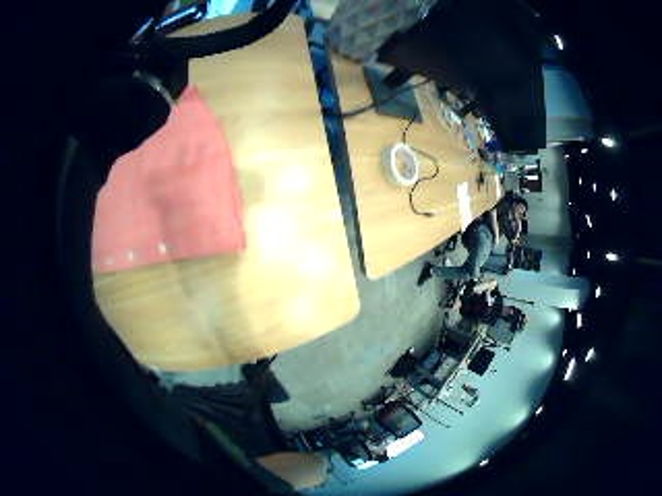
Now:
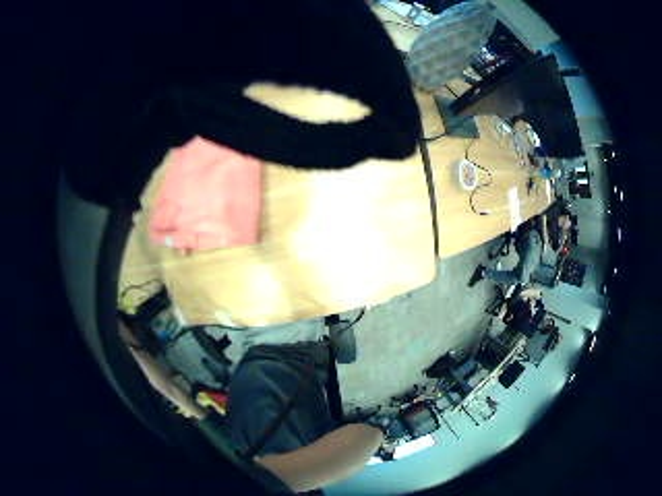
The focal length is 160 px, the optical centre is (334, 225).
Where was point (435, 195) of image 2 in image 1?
[355, 194]
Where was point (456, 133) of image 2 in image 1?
[389, 111]
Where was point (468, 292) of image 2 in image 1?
[418, 290]
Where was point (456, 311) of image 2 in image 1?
[407, 310]
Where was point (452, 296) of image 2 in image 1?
[401, 297]
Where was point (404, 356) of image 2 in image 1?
[362, 363]
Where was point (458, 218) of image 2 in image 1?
[392, 222]
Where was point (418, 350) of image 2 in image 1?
[376, 355]
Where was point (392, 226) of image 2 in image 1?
[272, 249]
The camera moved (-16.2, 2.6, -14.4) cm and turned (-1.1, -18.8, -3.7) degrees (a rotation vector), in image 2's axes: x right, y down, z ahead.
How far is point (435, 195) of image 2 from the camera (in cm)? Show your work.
In image 1: (355, 194)
Lens distortion: too large to triangulate
Depth by eye ≈ 45.4 cm
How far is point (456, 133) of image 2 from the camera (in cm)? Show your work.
In image 1: (389, 111)
Lens distortion: too large to triangulate
Depth by eye ≈ 42.8 cm
